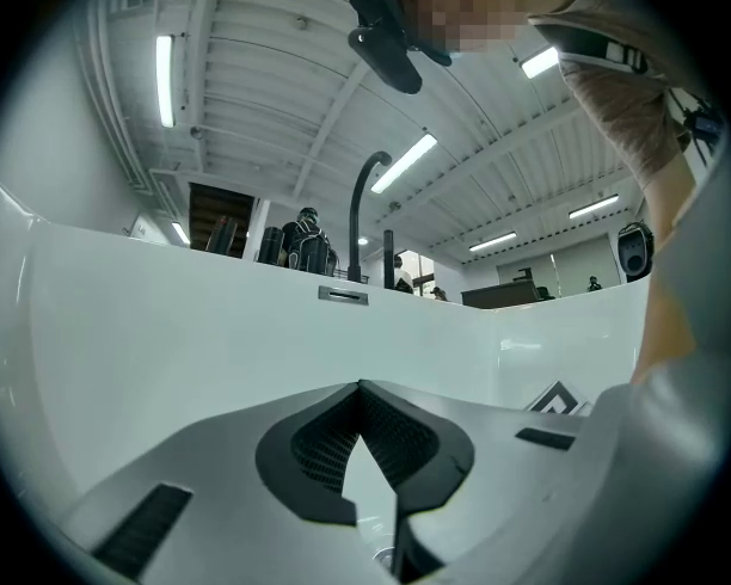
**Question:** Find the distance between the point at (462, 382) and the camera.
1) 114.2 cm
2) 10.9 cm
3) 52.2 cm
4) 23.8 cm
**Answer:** 3)

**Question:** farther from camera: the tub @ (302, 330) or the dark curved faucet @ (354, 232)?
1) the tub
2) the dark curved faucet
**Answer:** 2)

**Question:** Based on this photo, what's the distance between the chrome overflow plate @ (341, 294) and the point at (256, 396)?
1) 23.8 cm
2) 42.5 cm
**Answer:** 1)

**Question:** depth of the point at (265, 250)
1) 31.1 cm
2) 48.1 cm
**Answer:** 1)

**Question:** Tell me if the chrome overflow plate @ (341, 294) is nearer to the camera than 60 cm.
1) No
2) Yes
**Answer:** 2)

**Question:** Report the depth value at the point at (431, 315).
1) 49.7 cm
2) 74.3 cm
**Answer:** 1)

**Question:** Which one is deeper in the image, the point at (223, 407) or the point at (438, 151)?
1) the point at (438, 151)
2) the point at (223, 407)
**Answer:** 1)

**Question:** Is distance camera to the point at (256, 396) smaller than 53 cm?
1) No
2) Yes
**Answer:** 2)

